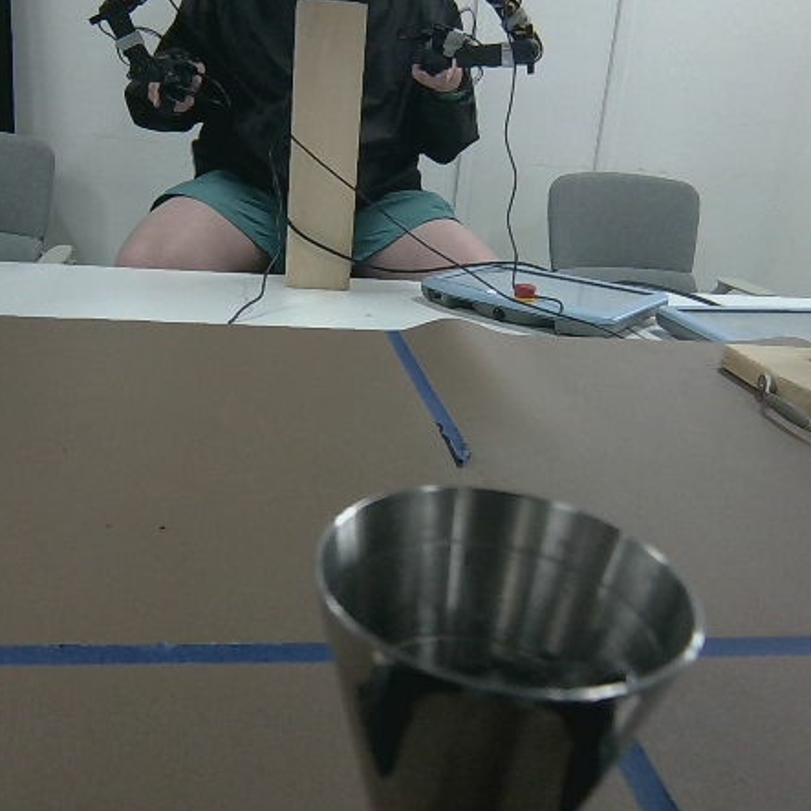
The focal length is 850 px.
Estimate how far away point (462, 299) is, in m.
1.183
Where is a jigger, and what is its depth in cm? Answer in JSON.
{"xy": [508, 632], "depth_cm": 12.8}
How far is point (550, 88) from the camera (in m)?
2.496
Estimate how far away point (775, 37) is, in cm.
254.6
